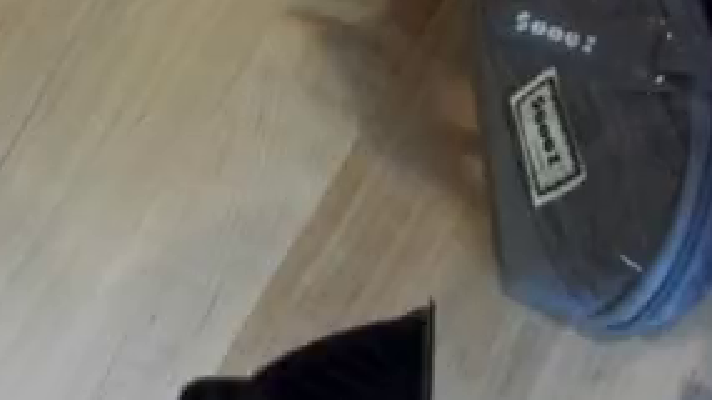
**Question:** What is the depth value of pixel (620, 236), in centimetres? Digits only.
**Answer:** 24.6

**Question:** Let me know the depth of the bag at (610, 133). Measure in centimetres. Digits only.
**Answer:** 24.8

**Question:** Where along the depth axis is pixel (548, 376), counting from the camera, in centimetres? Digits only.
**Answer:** 29.0

